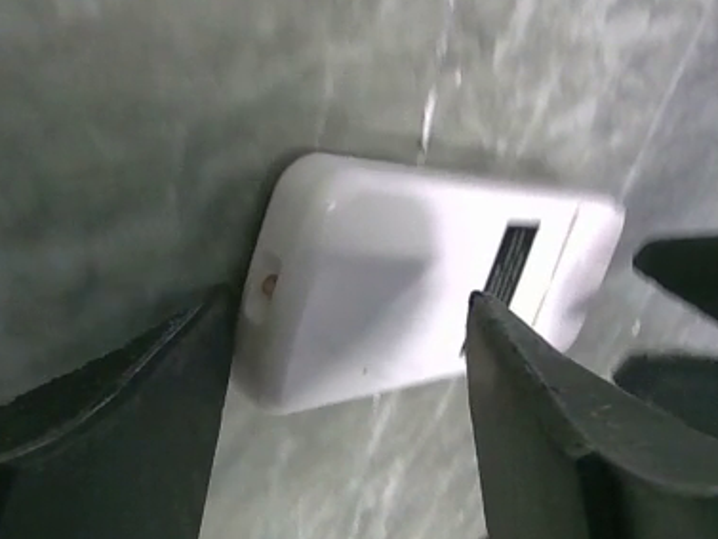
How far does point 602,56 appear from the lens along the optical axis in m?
0.218

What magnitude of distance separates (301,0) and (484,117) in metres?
0.070

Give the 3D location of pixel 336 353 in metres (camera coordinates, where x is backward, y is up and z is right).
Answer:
(-0.156, -0.017, -0.005)

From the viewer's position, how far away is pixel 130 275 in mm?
136

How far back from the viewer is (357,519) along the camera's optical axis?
0.232 m

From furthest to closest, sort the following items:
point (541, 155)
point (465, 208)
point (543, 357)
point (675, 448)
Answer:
point (541, 155) → point (465, 208) → point (543, 357) → point (675, 448)

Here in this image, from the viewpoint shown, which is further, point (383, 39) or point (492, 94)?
point (492, 94)

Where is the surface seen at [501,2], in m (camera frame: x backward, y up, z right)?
(-0.175, 0.064, 0.035)

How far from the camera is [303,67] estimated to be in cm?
14.3

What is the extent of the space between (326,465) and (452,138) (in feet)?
0.310

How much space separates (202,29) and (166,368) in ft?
0.187

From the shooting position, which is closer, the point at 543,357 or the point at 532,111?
the point at 543,357

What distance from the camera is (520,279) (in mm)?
198

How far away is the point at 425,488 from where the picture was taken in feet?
0.839

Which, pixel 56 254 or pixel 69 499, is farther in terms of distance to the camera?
pixel 56 254

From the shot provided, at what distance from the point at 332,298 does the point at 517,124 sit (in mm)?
86

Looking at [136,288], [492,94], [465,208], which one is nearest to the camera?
[136,288]

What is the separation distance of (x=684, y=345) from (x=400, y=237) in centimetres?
30.6

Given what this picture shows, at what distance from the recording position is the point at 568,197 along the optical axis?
19.9 centimetres

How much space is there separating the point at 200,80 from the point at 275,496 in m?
0.114

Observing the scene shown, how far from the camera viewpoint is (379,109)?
0.162 meters

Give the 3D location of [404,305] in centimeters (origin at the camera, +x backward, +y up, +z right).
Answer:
(-16.5, -0.8, 1.0)

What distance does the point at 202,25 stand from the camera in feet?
0.406
